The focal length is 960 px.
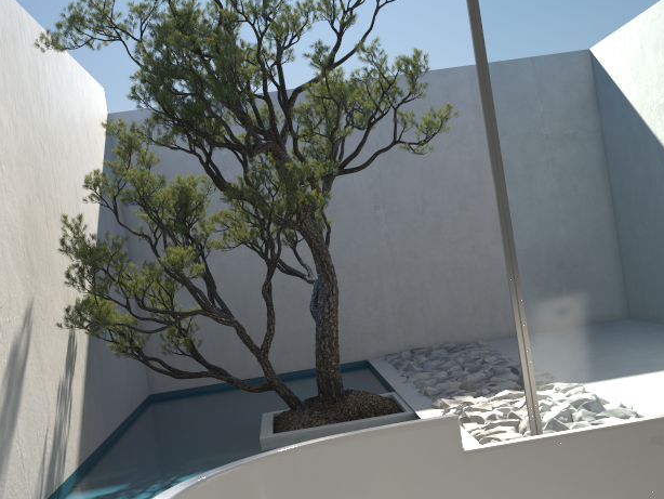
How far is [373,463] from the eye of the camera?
1.89 meters

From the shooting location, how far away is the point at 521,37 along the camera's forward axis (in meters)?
3.64

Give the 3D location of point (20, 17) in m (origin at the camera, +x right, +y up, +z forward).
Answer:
(-2.03, 1.50, 6.30)

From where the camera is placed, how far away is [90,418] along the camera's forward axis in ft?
21.5

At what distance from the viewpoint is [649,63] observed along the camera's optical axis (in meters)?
3.66

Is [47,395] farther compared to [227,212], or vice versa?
[227,212]

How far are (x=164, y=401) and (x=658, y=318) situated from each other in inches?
244

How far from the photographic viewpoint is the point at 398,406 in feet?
21.7

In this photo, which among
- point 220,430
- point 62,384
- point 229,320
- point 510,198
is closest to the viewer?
point 510,198

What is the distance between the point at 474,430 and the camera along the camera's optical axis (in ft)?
17.3

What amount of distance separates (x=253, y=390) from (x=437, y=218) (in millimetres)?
3590

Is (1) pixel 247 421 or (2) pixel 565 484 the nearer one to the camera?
(2) pixel 565 484

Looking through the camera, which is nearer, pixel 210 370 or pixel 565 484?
pixel 565 484

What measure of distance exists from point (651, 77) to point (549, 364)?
1.17 meters

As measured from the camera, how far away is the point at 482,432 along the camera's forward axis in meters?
5.06

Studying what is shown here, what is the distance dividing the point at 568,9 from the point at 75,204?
4.53 m

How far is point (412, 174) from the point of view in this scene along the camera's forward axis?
9515 mm

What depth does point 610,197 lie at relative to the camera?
365 centimetres

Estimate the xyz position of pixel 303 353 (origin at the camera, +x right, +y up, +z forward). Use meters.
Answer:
(-0.28, -1.02, 9.42)

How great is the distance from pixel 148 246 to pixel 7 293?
14.2 ft

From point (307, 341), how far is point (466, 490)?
7.56 metres

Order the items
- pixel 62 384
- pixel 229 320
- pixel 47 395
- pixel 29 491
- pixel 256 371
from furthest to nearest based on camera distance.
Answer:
pixel 256 371 > pixel 229 320 > pixel 62 384 > pixel 47 395 > pixel 29 491

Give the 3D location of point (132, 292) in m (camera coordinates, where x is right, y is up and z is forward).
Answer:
(-1.15, -0.25, 5.58)
